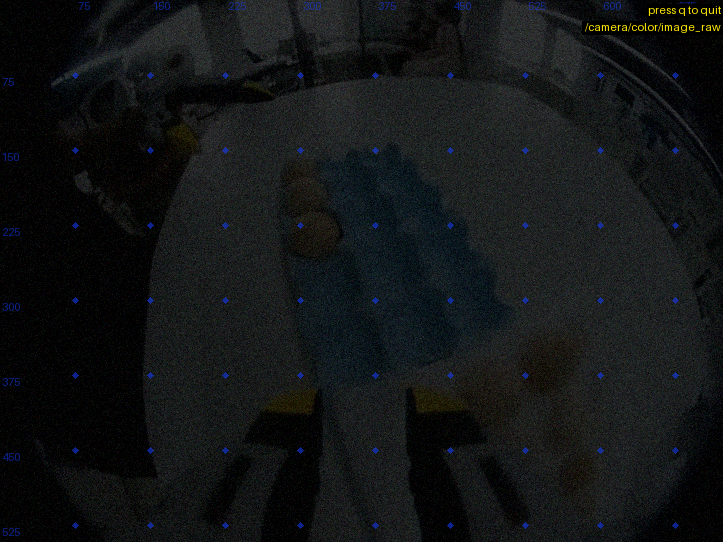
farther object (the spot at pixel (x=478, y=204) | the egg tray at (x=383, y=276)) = The spot at pixel (x=478, y=204).
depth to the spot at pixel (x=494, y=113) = 15.6 in.
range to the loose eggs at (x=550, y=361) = 4.2 in.
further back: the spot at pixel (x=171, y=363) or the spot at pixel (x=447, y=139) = The spot at pixel (x=447, y=139).
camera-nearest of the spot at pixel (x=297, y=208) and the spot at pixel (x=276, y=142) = The spot at pixel (x=297, y=208).
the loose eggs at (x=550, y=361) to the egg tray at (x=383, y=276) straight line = 5.2 in.
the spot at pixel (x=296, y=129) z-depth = 14.5 in.
